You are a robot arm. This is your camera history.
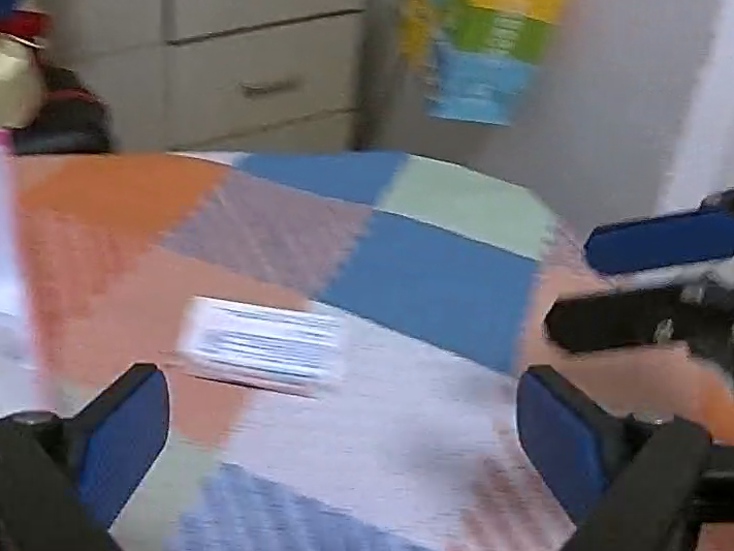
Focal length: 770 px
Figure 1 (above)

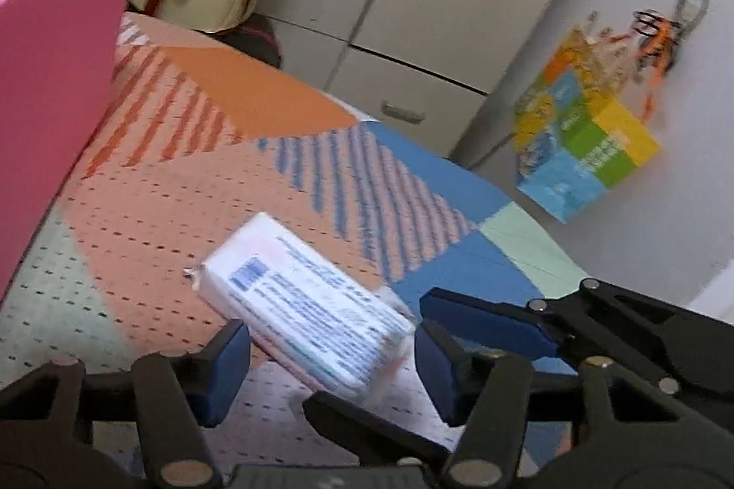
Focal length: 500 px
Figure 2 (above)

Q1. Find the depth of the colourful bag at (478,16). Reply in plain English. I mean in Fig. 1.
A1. The camera sees the colourful bag at (478,16) at a depth of 81.6 centimeters.

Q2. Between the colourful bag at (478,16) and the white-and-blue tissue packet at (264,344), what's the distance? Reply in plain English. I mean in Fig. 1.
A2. distance from the colourful bag at (478,16) to the white-and-blue tissue packet at (264,344) is roughly 54.2 centimeters

